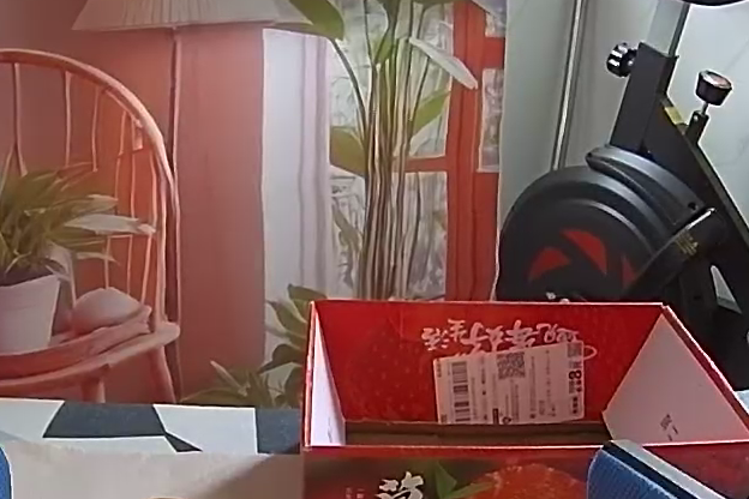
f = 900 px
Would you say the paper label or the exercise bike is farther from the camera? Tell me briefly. Farther: the exercise bike
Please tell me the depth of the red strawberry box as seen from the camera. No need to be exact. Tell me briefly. Roughly 77 centimetres.
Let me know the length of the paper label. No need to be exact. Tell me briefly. Around 13 centimetres long.
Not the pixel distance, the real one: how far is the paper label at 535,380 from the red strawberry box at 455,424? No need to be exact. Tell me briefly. 8 centimetres
